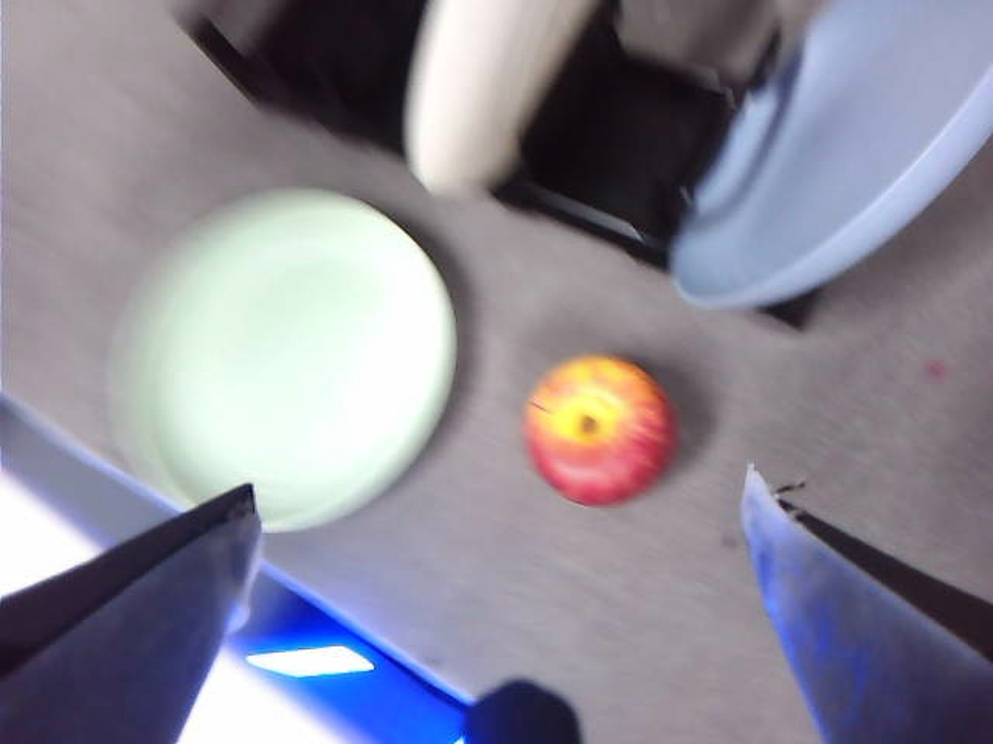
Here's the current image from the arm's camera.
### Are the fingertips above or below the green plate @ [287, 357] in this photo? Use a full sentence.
In the photo, the fingertips are below the green plate @ [287, 357].

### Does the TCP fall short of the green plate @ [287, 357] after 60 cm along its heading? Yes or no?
No

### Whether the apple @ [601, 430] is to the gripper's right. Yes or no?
Yes

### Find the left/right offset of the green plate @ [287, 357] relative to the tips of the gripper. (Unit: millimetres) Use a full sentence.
The lateral move that lines the hand up with the green plate @ [287, 357] is 133 mm to the left.

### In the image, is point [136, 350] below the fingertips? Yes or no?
No.

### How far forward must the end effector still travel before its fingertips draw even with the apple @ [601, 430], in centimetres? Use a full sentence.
Along the tool axis, the apple @ [601, 430] sits beyond the tool tip by 18 cm.

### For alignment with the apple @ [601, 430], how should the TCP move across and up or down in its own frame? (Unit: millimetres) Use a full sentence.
In the gripper's frame, pointing the fingers straight at the apple @ [601, 430] calls for a shift of 43 mm to the right and 71 mm down.

